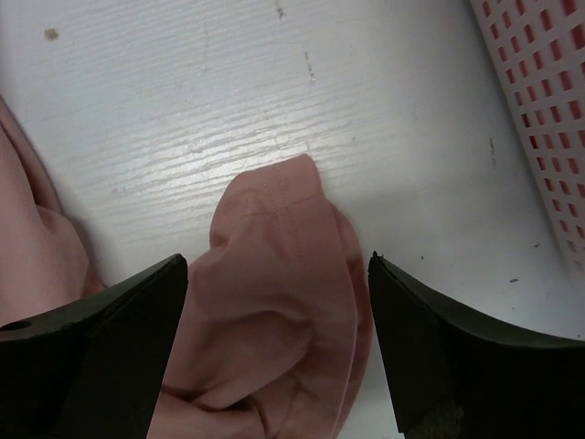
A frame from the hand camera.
Please estimate the fingertips' distance from the pink cloth at (271, 347). Give it in metres. Answer: 0.047 m
